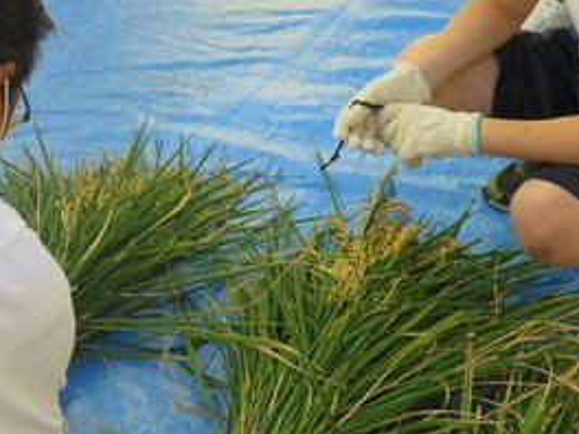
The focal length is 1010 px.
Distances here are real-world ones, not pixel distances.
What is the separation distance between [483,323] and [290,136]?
0.81 m

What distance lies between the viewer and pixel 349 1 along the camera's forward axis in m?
2.71

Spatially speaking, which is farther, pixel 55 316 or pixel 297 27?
pixel 297 27

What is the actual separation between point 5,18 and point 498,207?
127 centimetres

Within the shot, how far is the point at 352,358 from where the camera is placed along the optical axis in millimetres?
1587

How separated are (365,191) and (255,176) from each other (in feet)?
0.78

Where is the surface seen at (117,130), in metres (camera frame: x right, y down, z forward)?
(-0.40, -0.20, 2.35)

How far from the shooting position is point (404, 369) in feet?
5.22

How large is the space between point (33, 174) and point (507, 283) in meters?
0.92

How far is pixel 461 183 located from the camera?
7.11ft

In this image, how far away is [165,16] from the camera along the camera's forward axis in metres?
2.70

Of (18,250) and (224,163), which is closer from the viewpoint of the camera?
(18,250)

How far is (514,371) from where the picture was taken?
1.58 m

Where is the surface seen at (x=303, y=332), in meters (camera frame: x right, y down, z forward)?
(0.02, 0.19, 1.63)

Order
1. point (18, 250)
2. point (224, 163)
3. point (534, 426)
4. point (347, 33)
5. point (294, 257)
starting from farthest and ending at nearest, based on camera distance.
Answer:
point (347, 33) → point (224, 163) → point (294, 257) → point (534, 426) → point (18, 250)

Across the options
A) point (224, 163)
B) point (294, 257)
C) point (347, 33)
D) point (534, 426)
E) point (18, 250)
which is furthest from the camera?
point (347, 33)

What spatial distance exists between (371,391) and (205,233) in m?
0.57

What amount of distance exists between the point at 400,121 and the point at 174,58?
916 millimetres

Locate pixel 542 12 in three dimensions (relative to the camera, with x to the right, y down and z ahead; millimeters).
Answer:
(572, -462, 2294)

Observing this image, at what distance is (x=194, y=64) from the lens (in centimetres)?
253

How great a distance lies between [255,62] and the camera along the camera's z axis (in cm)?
252

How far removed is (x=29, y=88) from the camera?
8.17 ft

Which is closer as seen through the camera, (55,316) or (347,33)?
(55,316)
